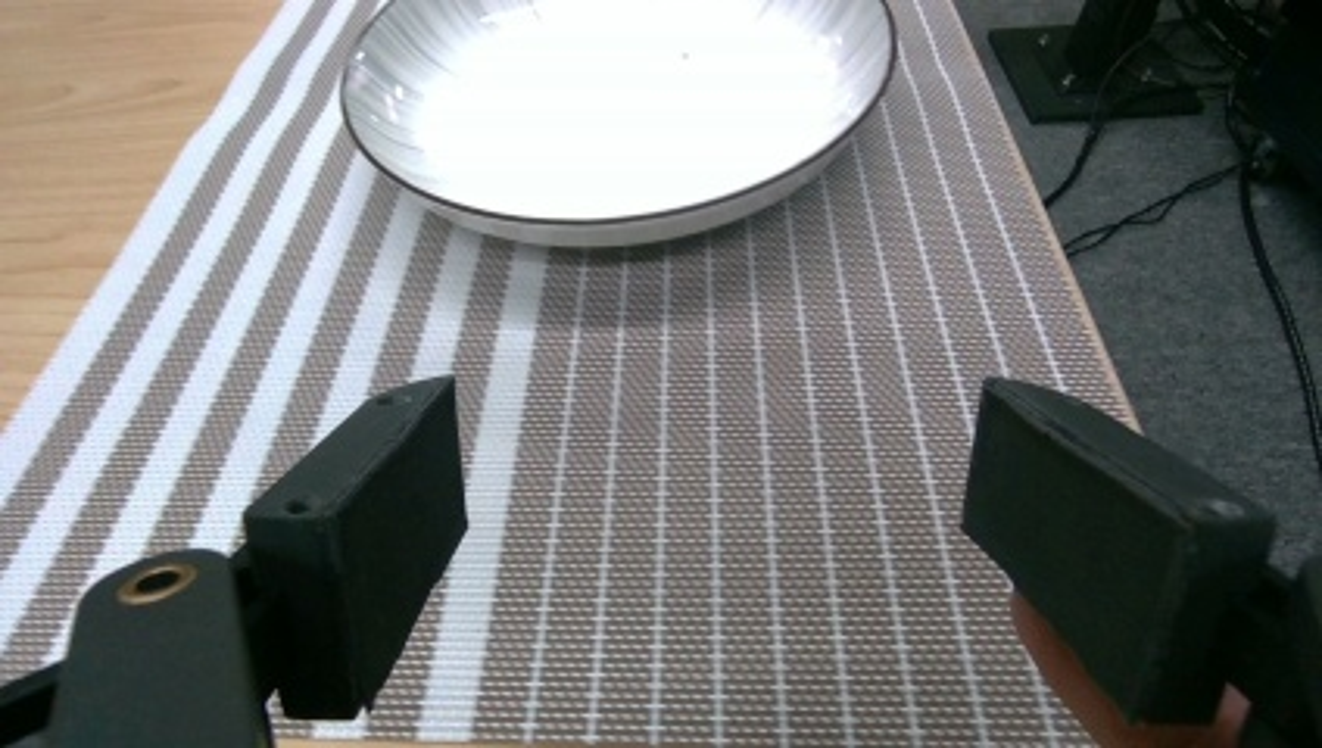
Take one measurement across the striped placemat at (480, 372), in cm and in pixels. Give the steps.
Actual size ≈ 30.2 cm
Endpoints: (48, 372), (1108, 372)
Size in the image = 1108 - 48 = 1060 px
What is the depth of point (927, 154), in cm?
22.7
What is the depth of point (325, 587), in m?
0.063
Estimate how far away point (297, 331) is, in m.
0.204
